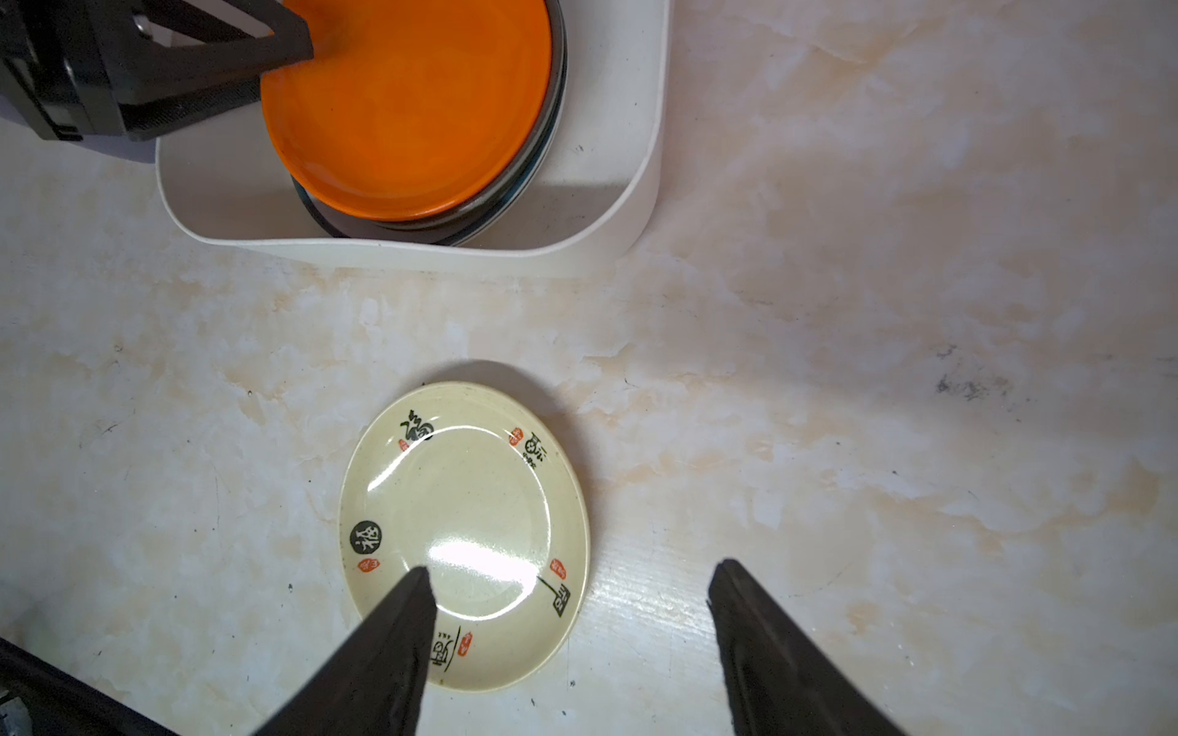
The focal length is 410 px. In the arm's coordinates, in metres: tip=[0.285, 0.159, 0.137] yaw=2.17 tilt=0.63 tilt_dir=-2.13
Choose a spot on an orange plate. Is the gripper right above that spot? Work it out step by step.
Orange plate: at (402, 118)
Going straight down, the gripper lands at: (639, 480)
Gap right in the picture: about -0.113 m
Gap up in the picture: about 0.177 m
Picture right, in the arm's axes = (cos(yaw), sin(yaw)) = (cos(2.17), sin(2.17)) = (-0.564, 0.826)
Picture up, in the arm's axes = (-sin(yaw), cos(yaw)) = (-0.826, -0.564)
Move = gap right * picture right + gap up * picture up = -0.113 * (-0.564, 0.826) + 0.177 * (-0.826, -0.564) = (-0.082, -0.193) m
Goal = tip + move = (0.285, 0.159) + (-0.082, -0.193) = (0.203, -0.034) m
Distance to move = sqrt((-0.082)^2 + (-0.193)^2) = 0.210 m
Lined up (within 0.02 m)? 0.210 >= 0.02, so no
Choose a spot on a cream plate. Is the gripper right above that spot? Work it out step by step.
Cream plate: at (460, 499)
Going straight down, the gripper lands at: (639, 480)
Gap right in the picture: about -0.104 m
Gap up in the picture: about -0.015 m
Picture right, in the arm's axes = (cos(yaw), sin(yaw)) = (cos(2.17), sin(2.17)) = (-0.564, 0.826)
Picture up, in the arm's axes = (-sin(yaw), cos(yaw)) = (-0.826, -0.564)
Move = gap right * picture right + gap up * picture up = -0.104 * (-0.564, 0.826) + (-0.015) * (-0.826, -0.564) = (0.071, -0.077) m
Goal = tip + move = (0.285, 0.159) + (0.071, -0.077) = (0.356, 0.082) m
Distance to move = sqrt(0.071^2 + (-0.077)^2) = 0.105 m
Lined up (within 0.02 m)? 0.105 >= 0.02, so no
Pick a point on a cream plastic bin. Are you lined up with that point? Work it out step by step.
Cream plastic bin: at (243, 180)
Going straight down, the gripper lands at: (639, 480)
Gap right in the picture: about -0.223 m
Gap up in the picture: about 0.161 m
Picture right, in the arm's axes = (cos(yaw), sin(yaw)) = (cos(2.17), sin(2.17)) = (-0.564, 0.826)
Picture up, in the arm's axes = (-sin(yaw), cos(yaw)) = (-0.826, -0.564)
Move = gap right * picture right + gap up * picture up = -0.223 * (-0.564, 0.826) + 0.161 * (-0.826, -0.564) = (-0.007, -0.275) m
Goal = tip + move = (0.285, 0.159) + (-0.007, -0.275) = (0.278, -0.116) m
Distance to move = sqrt((-0.007)^2 + (-0.275)^2) = 0.275 m
Lined up (within 0.02 m)? 0.275 >= 0.02, so no
